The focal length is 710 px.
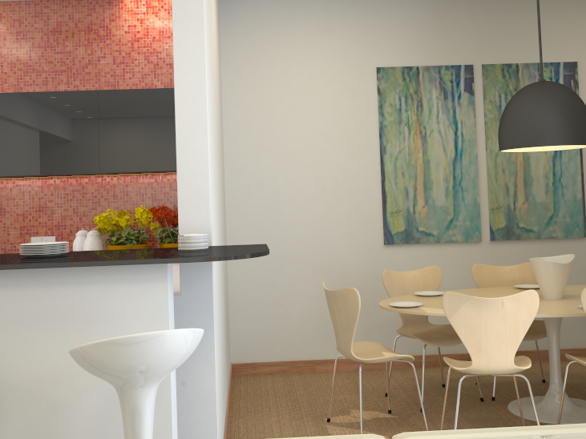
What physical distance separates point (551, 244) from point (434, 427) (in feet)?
7.70

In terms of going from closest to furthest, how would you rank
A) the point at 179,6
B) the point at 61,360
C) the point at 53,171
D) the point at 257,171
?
the point at 61,360 → the point at 179,6 → the point at 53,171 → the point at 257,171

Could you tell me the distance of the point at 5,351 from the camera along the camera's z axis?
2779 millimetres

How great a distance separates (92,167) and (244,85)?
1424 millimetres

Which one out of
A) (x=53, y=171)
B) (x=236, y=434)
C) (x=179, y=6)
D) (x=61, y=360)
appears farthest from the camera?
(x=53, y=171)

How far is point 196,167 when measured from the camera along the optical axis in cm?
344

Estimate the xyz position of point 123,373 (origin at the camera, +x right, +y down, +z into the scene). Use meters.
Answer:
(-0.55, 0.50, 2.31)

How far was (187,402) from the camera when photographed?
11.3 feet

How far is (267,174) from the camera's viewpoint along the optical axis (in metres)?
5.94

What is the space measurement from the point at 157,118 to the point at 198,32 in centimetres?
219

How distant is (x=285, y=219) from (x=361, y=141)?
3.02 feet

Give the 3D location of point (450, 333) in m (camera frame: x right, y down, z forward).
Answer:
(1.11, 0.80, 5.11)

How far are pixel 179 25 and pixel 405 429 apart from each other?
2763 mm

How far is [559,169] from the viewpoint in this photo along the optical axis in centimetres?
608

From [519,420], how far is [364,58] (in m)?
3.08

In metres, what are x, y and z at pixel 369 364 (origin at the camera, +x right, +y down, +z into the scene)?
(0.63, 1.20, 6.02)

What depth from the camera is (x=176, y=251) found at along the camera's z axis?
10.1 feet

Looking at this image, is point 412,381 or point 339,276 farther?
point 339,276

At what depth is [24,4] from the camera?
5775mm

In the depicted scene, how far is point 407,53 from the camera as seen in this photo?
6.00 m

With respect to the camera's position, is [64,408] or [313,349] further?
[313,349]

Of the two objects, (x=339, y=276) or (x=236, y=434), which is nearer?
(x=236, y=434)

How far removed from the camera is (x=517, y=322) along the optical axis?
12.7 ft
